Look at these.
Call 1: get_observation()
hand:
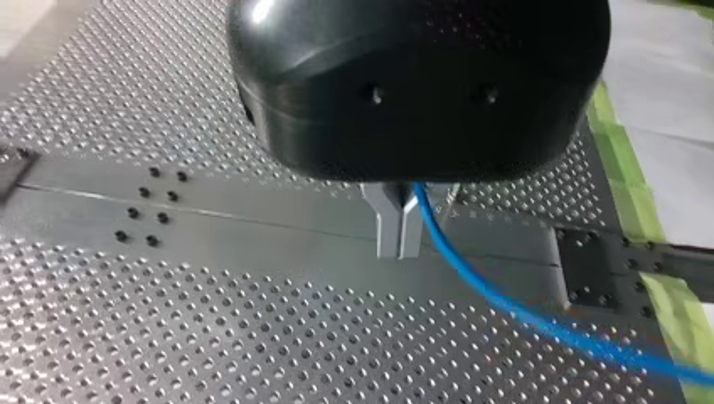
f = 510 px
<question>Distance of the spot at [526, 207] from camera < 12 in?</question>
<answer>no</answer>
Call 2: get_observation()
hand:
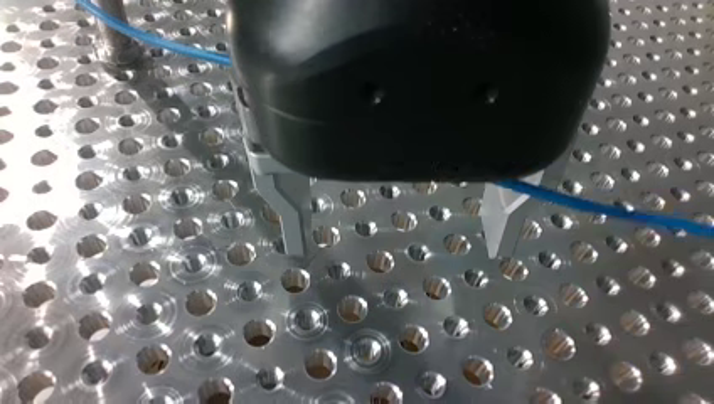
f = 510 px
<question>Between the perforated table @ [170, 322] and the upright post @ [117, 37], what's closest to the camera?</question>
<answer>the perforated table</answer>
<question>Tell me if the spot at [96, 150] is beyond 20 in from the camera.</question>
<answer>no</answer>
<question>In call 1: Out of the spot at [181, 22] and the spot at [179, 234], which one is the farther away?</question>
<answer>the spot at [181, 22]</answer>
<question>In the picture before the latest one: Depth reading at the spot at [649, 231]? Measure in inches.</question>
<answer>23.4 in</answer>
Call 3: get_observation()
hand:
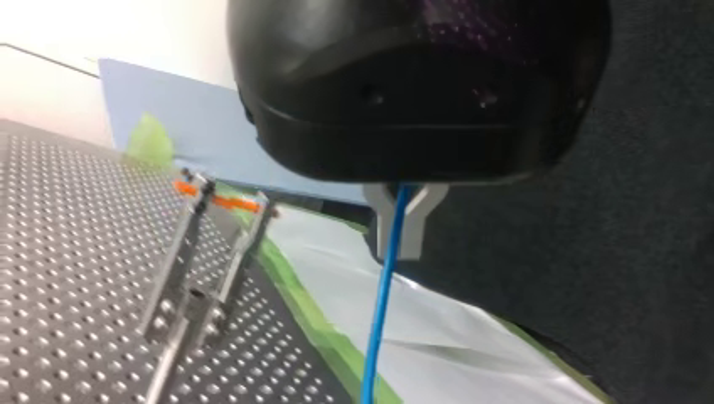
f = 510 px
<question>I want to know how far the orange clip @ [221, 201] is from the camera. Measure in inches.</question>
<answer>7.3 in</answer>
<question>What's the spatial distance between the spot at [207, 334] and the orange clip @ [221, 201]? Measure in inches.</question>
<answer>2.1 in</answer>
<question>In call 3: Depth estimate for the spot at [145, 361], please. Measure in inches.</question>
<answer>13.4 in</answer>
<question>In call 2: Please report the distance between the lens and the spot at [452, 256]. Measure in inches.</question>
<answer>6.8 in</answer>
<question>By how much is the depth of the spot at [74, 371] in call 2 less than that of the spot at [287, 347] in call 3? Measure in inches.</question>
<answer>11.8 in</answer>
